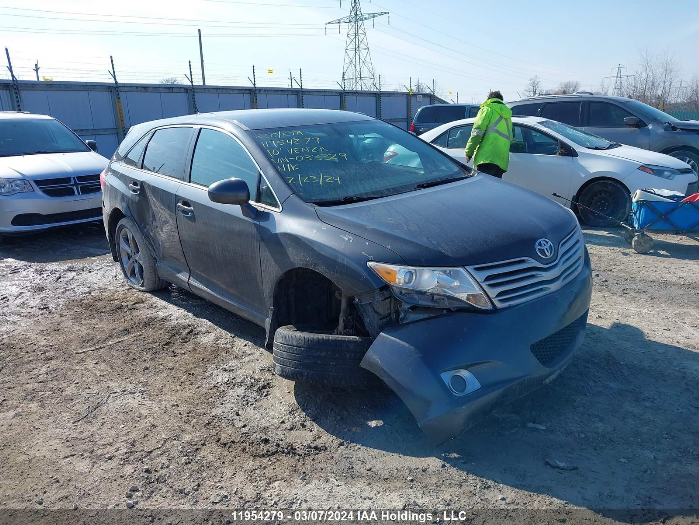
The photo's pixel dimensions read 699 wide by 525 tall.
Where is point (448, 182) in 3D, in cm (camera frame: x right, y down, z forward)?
(71, -58, 404)

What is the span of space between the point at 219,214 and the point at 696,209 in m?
5.37

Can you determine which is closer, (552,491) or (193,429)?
(552,491)

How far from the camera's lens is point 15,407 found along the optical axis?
12.0 feet

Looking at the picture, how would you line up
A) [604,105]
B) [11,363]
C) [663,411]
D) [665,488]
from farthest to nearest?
[604,105] → [11,363] → [663,411] → [665,488]

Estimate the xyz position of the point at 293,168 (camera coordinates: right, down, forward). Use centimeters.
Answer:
(-37, -63, 374)

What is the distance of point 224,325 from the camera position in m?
4.79

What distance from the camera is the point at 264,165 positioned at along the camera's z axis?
374 cm

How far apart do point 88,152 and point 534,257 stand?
26.7 ft

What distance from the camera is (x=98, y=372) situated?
407 cm

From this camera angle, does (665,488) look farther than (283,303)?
No

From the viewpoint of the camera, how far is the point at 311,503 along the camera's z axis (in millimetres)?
2650

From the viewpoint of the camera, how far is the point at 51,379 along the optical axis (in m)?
4.02

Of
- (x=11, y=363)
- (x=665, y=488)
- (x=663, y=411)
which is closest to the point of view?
(x=665, y=488)

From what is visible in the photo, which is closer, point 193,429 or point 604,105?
point 193,429

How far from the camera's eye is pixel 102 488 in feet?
9.32

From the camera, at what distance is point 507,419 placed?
322cm

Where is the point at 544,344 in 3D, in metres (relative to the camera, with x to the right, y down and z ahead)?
(1.05, 0.44, 3.00)

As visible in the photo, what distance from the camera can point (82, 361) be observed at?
4.25 m

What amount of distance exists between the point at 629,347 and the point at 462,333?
6.56ft

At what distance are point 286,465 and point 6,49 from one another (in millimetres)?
16143

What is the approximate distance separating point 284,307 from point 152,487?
4.19 feet

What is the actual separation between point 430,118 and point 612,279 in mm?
10621
